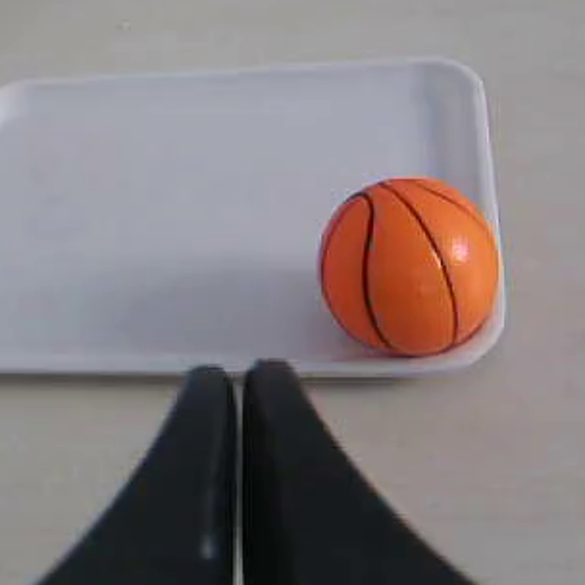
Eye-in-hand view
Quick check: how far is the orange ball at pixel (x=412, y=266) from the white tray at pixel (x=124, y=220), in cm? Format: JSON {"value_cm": 16}
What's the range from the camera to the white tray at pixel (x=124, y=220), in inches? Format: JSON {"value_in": 17}
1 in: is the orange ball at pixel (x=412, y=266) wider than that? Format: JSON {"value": true}
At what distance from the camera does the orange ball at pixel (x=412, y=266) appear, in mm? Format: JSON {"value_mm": 298}
